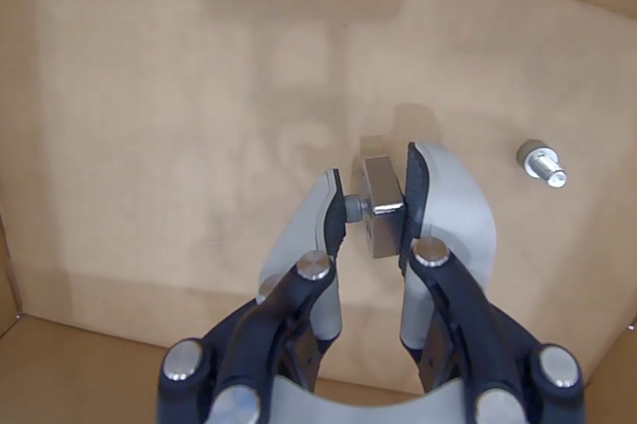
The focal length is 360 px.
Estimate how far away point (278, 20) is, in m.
0.118
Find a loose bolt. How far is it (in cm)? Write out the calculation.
Position in the image: (541, 163)
Endpoints: (520, 147), (565, 181)
Apparent span = sqrt((565 - 520)^2 + (181 - 147)^2) = 56 px
Physical span ≈ 2.0 cm
Distance = focal length * physical span / apparent span = 360 * 2.0 / 56 = 12.9 cm
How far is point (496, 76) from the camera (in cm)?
12.6
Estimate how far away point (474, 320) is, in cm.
7.4
